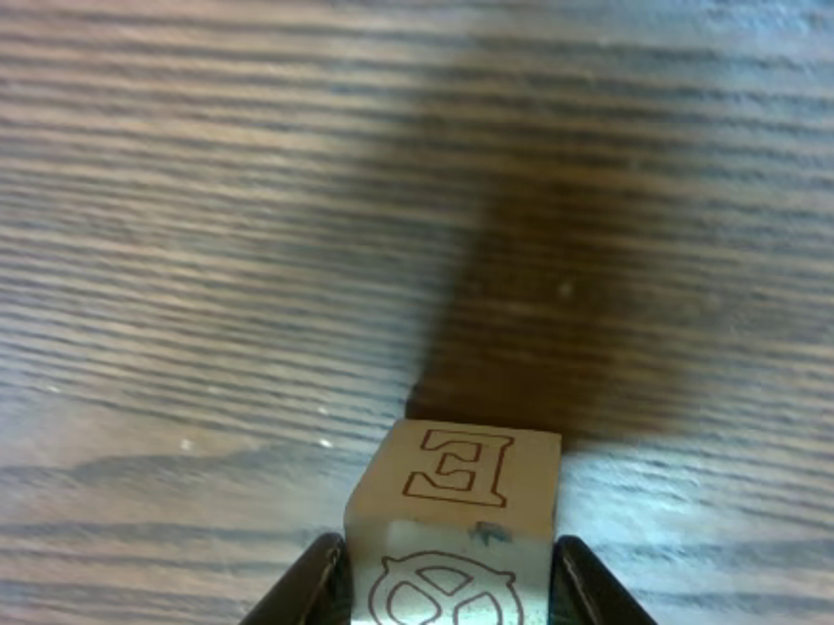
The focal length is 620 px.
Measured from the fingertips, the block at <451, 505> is 0.012 m away.
